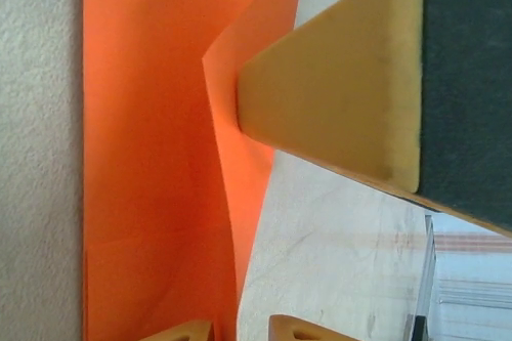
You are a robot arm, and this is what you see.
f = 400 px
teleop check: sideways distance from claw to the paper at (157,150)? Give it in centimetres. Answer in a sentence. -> Taken left-right from the claw, the paper at (157,150) is located 2.0cm left.
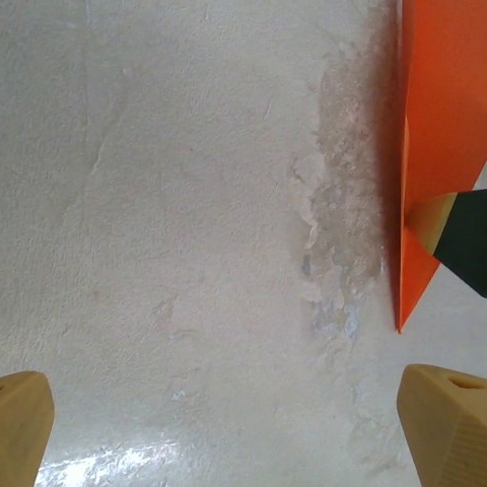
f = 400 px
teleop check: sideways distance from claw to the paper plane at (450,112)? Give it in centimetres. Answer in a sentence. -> Taken left-right from the claw, the paper plane at (450,112) is located 13.3cm right.
